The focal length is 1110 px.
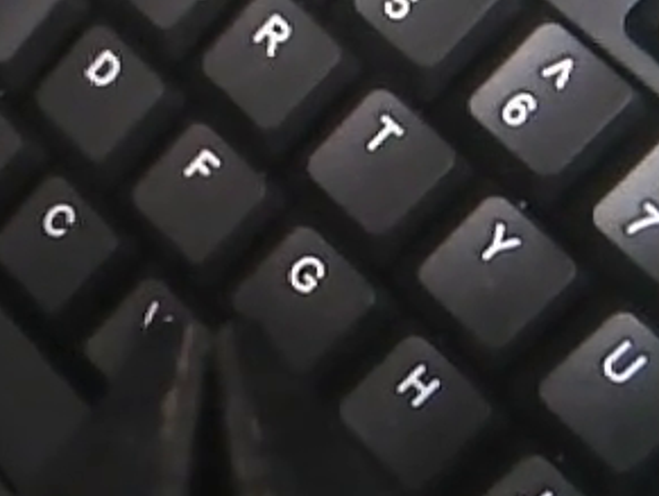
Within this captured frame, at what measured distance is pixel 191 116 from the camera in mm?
147

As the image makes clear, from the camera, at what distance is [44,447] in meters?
0.153

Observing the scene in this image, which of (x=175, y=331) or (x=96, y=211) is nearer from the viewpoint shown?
(x=175, y=331)

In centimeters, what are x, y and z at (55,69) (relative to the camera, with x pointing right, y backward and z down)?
(-3.7, -14.8, -2.4)

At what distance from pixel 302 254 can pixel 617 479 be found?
1.76 inches

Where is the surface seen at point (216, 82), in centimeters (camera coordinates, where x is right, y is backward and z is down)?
(-1.5, -14.3, -2.1)

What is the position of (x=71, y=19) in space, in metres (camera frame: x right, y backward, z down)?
(-0.035, -0.148, -0.031)

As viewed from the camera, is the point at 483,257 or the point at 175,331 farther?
the point at 483,257

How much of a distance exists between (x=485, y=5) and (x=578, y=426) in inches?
2.01

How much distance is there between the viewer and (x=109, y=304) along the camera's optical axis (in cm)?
14.9

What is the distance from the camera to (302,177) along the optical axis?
0.144m

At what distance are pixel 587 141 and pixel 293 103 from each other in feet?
0.117

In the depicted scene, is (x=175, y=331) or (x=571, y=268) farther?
(x=571, y=268)

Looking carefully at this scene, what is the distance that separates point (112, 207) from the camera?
14.9cm

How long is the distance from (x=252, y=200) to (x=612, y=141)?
0.145ft

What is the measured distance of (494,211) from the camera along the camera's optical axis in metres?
0.139

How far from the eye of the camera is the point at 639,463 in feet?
0.451

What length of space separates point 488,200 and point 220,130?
3.5 centimetres

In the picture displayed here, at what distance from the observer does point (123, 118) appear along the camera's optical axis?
146 mm

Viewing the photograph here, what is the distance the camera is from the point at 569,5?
13.9 cm
